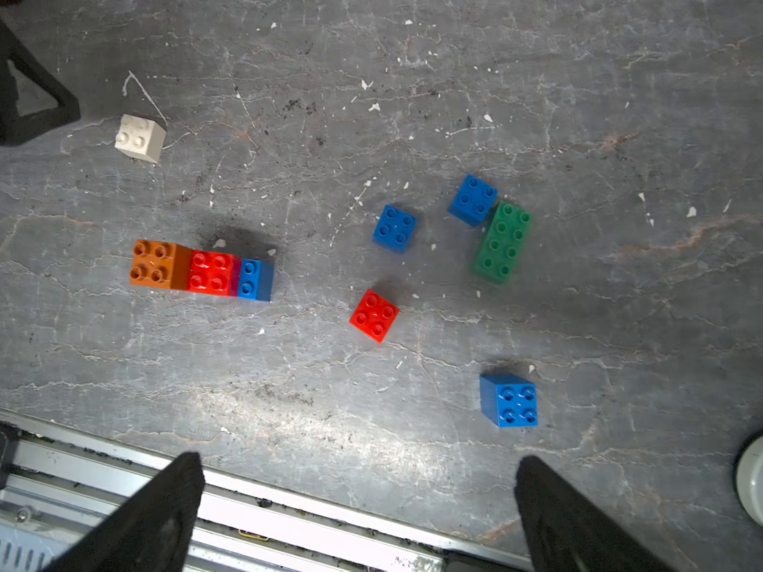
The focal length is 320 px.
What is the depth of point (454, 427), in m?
0.29
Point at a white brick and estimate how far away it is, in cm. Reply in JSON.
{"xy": [141, 138], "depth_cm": 30.1}
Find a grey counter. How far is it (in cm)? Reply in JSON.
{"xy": [616, 124], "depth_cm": 31.1}
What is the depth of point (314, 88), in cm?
32.2
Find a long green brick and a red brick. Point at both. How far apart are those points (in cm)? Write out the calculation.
Long green brick: at (502, 242), depth ≈ 28.7 cm
Red brick: at (373, 315), depth ≈ 26.6 cm
Offset across the image ≈ 13.0 cm
Depth offset = 28.7 − 26.6 = 2.1 cm
Distance = √(offset across the image² + depth offset²) = √(13.0² + 2.1²) = 13.2 cm
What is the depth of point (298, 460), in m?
0.30
